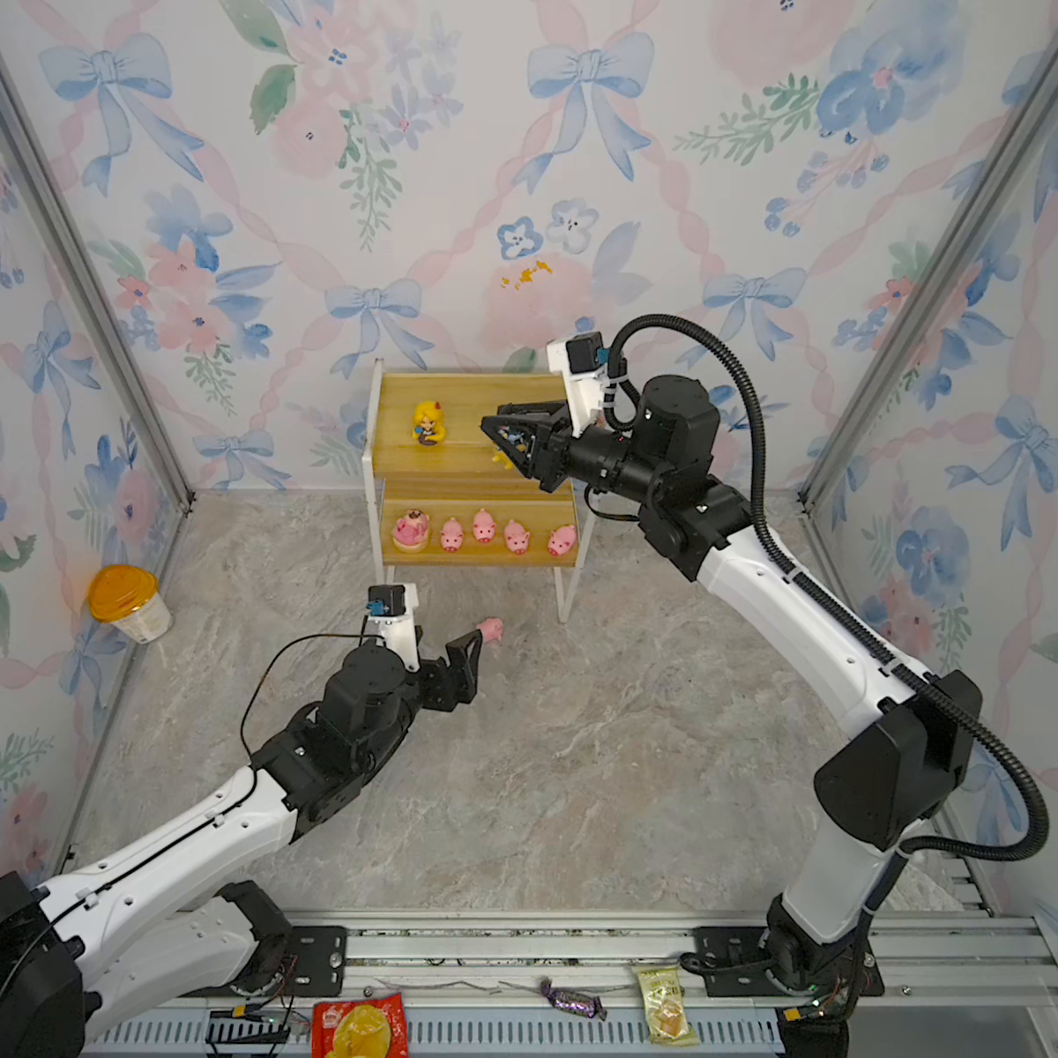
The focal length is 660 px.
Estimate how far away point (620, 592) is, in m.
1.099
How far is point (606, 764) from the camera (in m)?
0.912
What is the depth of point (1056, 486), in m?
0.761
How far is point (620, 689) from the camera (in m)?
0.984
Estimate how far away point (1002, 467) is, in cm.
84.0
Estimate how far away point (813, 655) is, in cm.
51.2
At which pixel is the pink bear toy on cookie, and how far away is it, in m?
(410, 532), 0.924 m
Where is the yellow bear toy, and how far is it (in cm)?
(428, 414), 78.7 cm
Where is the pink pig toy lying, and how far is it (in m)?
(517, 539), 0.928 m
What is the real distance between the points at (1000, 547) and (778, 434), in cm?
40.3
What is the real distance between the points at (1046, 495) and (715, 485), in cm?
47.0
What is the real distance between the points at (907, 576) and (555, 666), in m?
0.562
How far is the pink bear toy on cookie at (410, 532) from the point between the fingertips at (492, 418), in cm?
26.5
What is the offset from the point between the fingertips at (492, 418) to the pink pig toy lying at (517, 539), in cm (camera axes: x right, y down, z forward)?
4.6, 12.2, 22.0
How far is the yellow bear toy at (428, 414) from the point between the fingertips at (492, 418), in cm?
10.9
